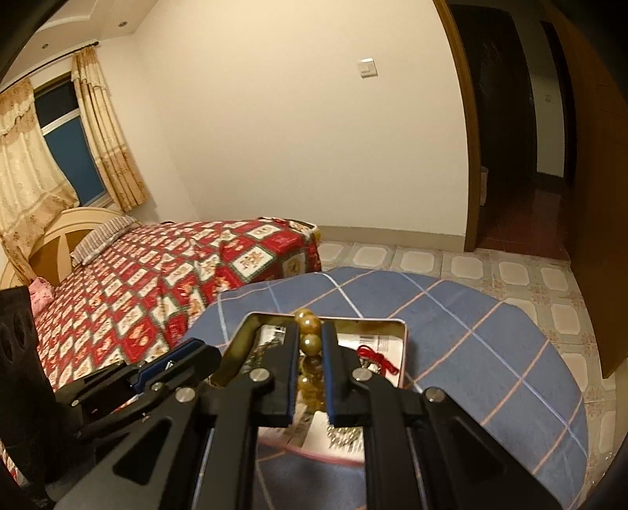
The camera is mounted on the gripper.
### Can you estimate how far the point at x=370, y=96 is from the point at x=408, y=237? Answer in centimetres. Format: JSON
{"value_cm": 84.4}

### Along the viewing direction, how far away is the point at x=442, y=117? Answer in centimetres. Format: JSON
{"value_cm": 84.0}

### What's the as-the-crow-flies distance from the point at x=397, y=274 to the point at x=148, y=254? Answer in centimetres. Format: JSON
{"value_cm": 89.8}

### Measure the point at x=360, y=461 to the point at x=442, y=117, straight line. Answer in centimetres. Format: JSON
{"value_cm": 126.6}

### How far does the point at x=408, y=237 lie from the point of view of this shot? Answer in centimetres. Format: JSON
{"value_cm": 135.8}

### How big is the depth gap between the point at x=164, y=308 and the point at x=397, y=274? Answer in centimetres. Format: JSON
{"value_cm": 9.0}

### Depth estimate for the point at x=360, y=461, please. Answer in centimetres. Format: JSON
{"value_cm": 13.3}

